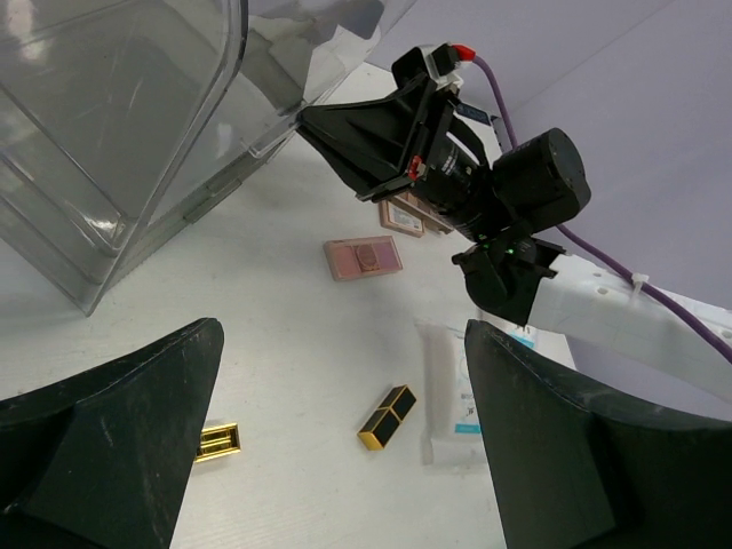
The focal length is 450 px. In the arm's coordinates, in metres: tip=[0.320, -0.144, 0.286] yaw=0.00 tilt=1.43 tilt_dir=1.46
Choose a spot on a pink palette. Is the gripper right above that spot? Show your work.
Pink palette: pixel (364, 255)
Spot straight below the gripper: (132, 435)
Gap right in the image ≈ 0.204 m
Gap up in the image ≈ 0.226 m
Image right, in the arm's axes = (cos(yaw), sin(yaw)) = (cos(0.00), sin(0.00)) = (1.000, 0.000)
Image up, in the arm's axes = (-sin(yaw), cos(yaw)) = (0.000, 1.000)
Move = gap right × image right + gap up × image up = 0.204 × (1.000, 0.000) + 0.226 × (0.000, 1.000) = (0.204, 0.226) m
Goal = tip + move = (0.320, -0.144) + (0.204, 0.226) = (0.524, 0.082) m
Distance to move = √(0.204² + 0.226²) = 0.304 m
Lined up (within 0.02 m)? 0.304 ≥ 0.02, so no
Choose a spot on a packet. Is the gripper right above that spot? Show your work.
Packet: pixel (452, 388)
Spot straight below the gripper: (132, 435)
Gap right in the image ≈ 0.317 m
Gap up in the image ≈ 0.081 m
Image right, in the arm's axes = (cos(yaw), sin(yaw)) = (cos(0.00), sin(0.00)) = (1.000, 0.000)
Image up, in the arm's axes = (-sin(yaw), cos(yaw)) = (0.000, 1.000)
Move = gap right × image right + gap up × image up = 0.317 × (1.000, 0.000) + 0.081 × (0.000, 1.000) = (0.317, 0.081) m
Goal = tip + move = (0.320, -0.144) + (0.317, 0.081) = (0.637, -0.063) m
Distance to move = √(0.317² + 0.081²) = 0.327 m
Lined up (within 0.02 m)? 0.327 ≥ 0.02, so no
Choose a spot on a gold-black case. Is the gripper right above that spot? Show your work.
Gold-black case: pixel (387, 416)
Spot straight below the gripper: (132, 435)
Gap right in the image ≈ 0.230 m
Gap up in the image ≈ 0.040 m
Image right, in the arm's axes = (cos(yaw), sin(yaw)) = (cos(0.00), sin(0.00)) = (1.000, 0.000)
Image up, in the arm's axes = (-sin(yaw), cos(yaw)) = (0.000, 1.000)
Move = gap right × image right + gap up × image up = 0.230 × (1.000, 0.000) + 0.040 × (0.000, 1.000) = (0.230, 0.040) m
Goal = tip + move = (0.320, -0.144) + (0.230, 0.040) = (0.550, -0.104) m
Distance to move = √(0.230² + 0.040²) = 0.233 m
Lined up (within 0.02 m)? 0.233 ≥ 0.02, so no
